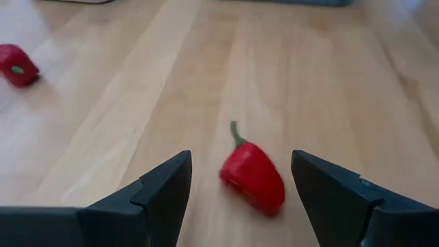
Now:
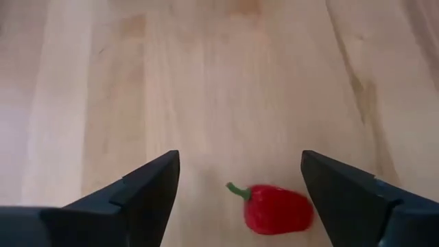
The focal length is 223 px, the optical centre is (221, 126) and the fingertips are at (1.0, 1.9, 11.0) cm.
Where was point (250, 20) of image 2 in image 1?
[318, 33]
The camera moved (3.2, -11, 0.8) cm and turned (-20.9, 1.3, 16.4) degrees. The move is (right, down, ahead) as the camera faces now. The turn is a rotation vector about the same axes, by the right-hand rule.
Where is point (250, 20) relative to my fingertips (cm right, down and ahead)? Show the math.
Same point in image 1: (318, 33)
Lens distortion: small
With the camera's turn undone = (318, 33) rotated by (20.9, -1.3, -16.4) degrees = (288, -117)
Disparity in y = -117 - 20 = -137 px
Pixels from centre = -117 - 126 = -243 px
Depth = (focal length * move down - pixels from centre * move ahead) / disparity = (223 * (-11) - (-243) * 0.8) / (-137) = (-2453 - (-194.4)) / (-137) = -2258.6 / (-137) = 16.5 cm
Right of the camera = (x - centre x) * depth / focal length = (250 - 221) * 16.5 / 223 = 2.1 cm
Down from the camera = (y - centre y) * depth / focal length = (20 - 126) * 16.5 / 223 = -7.8 cm
From the fingertips = (right, down, depth) - fingertips = (2.1, -7.8, 16.5) - (1.0, 1.9, 11.0) = (1.1, -9.7, 5.5) cm
Would closing now pinch that exact spot? no
